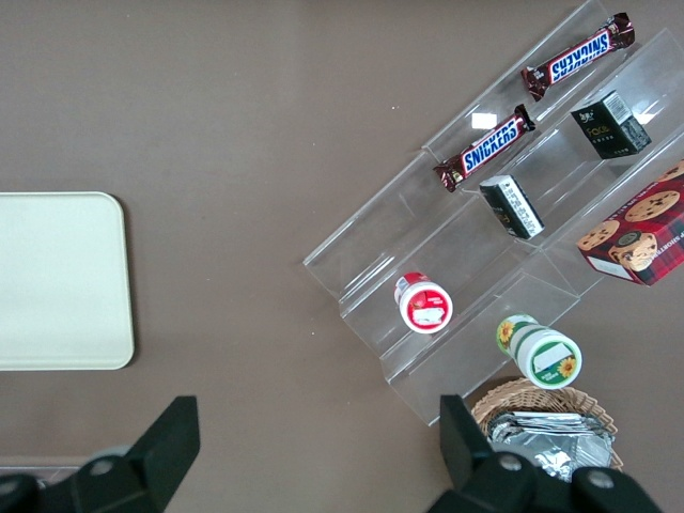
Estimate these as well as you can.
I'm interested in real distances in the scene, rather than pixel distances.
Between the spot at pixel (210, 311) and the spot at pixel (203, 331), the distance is 0.033 meters.
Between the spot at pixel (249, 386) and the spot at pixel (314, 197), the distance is 0.303 meters.
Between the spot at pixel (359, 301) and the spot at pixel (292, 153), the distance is 0.229 meters.
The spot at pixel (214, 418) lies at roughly 0.653 meters from the camera.
